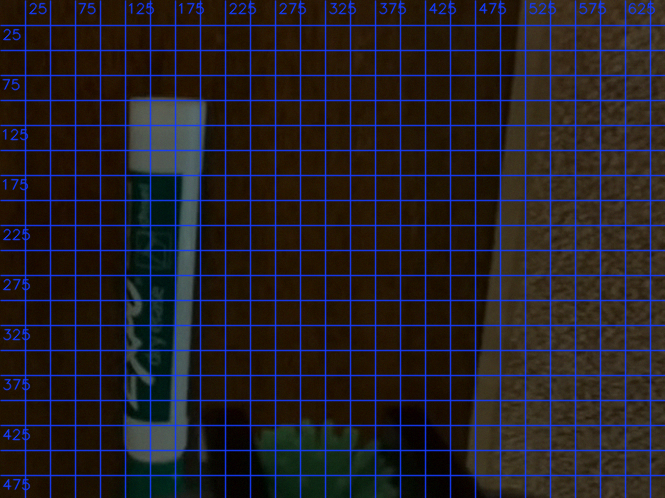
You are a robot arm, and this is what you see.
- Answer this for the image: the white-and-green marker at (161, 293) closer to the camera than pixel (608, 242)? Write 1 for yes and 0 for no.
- 1
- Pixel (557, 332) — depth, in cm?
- roughly 29.7 centimetres
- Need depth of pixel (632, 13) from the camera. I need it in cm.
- roughly 28.0 centimetres
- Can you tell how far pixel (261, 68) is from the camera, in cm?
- roughly 26.3 centimetres
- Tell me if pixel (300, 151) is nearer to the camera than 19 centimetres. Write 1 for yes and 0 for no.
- 0
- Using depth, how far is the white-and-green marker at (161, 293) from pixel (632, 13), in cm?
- roughly 13.7 centimetres
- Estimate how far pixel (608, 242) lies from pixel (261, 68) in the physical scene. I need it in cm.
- roughly 10.6 centimetres
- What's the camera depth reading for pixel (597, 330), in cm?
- roughly 30.0 centimetres
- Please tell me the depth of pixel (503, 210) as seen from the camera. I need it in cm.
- roughly 28.8 centimetres
